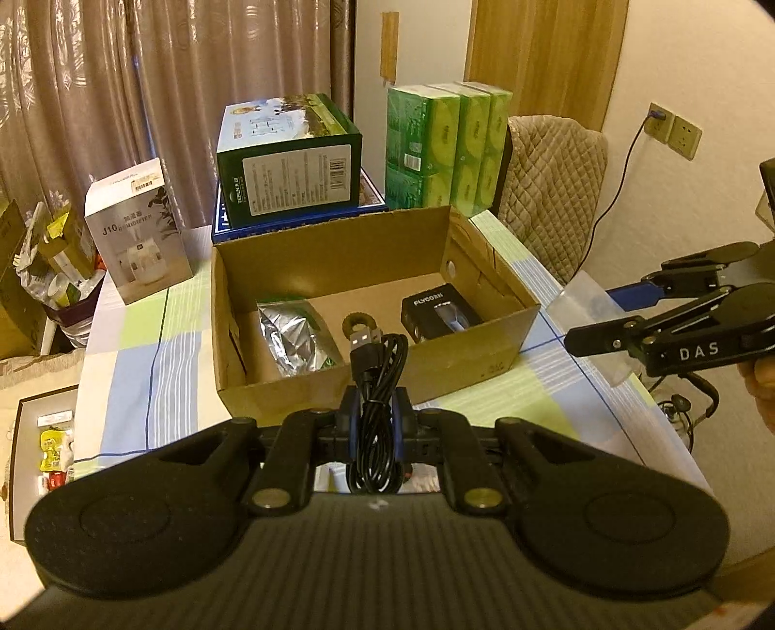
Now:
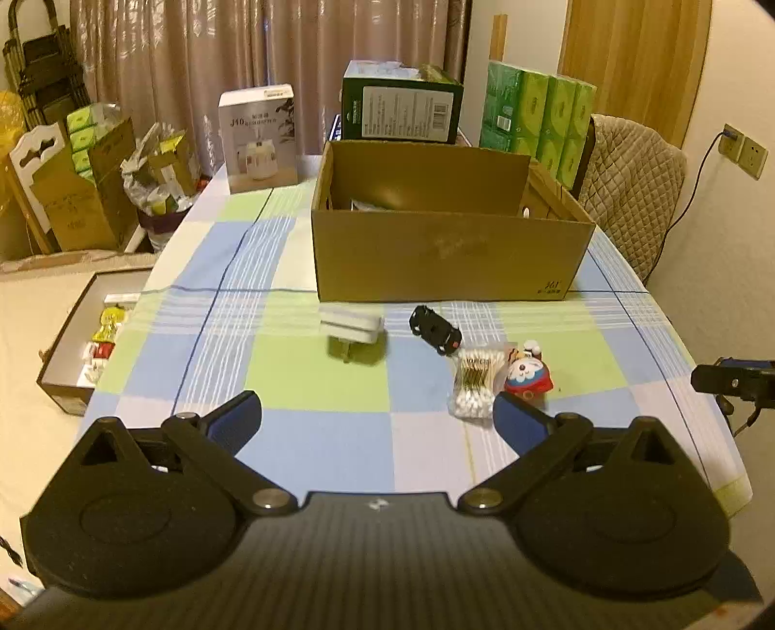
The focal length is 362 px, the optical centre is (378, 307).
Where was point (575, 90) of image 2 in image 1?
[490, 104]
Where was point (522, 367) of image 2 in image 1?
hidden
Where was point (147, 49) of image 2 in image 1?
[21, 113]
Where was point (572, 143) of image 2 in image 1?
[489, 160]
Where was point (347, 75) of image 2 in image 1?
[221, 145]
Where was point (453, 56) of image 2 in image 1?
[340, 63]
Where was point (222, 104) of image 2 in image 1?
[88, 213]
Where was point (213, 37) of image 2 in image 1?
[85, 87]
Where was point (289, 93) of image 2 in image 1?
[159, 178]
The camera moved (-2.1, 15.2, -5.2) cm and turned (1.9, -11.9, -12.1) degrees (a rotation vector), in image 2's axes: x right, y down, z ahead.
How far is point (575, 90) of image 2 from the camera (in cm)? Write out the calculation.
Same point in image 1: (490, 104)
Lens distortion: too large to triangulate
Depth ≈ 54.6 cm
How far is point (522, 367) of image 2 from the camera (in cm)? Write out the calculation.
Same point in image 1: hidden, so can't triangulate
Depth ≈ 32.4 cm
